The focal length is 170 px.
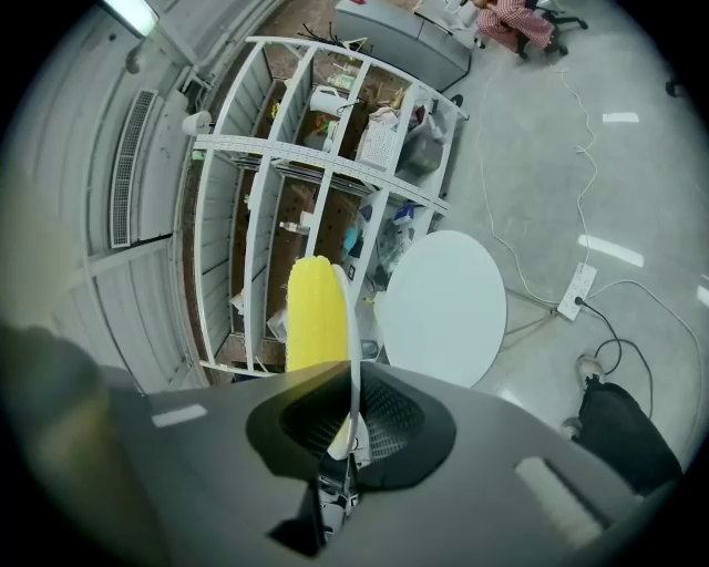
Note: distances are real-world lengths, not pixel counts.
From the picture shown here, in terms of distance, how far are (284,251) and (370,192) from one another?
1.072 m

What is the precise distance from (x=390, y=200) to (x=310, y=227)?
3.154 feet

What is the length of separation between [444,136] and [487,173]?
0.463 m

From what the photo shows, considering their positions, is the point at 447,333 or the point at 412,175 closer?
the point at 447,333

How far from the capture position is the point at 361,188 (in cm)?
151.5

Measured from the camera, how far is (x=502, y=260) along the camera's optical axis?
764 mm

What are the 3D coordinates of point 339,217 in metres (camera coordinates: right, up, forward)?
(-0.181, 0.662, 1.660)

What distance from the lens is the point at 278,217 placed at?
1.515 metres

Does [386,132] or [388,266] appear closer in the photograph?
[386,132]

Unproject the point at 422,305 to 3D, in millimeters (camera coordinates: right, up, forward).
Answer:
(205, -74, 501)

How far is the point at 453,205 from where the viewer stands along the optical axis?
115.6 cm

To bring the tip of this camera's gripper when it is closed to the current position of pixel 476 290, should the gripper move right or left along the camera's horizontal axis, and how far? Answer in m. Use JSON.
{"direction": "right", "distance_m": 0.270}

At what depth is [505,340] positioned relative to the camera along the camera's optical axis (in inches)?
26.36

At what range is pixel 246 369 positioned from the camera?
141.9 centimetres

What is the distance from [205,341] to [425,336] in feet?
5.802

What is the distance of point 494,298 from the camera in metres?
0.274

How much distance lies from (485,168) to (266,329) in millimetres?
2668

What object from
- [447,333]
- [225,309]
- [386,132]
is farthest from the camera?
[225,309]

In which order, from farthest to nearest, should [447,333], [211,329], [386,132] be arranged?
[211,329] → [386,132] → [447,333]

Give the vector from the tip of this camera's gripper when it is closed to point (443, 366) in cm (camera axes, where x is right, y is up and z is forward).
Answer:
(22.8, -16.2, 26.7)

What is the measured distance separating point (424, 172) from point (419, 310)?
4.234 ft

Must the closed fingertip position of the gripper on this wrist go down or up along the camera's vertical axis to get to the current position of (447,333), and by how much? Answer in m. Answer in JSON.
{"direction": "down", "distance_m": 0.081}

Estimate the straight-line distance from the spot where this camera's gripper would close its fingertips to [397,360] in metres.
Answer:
0.535

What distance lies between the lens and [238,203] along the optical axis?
134.4cm

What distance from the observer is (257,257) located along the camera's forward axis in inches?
49.41

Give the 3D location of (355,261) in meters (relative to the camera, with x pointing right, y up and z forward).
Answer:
(-0.016, 0.163, 1.372)
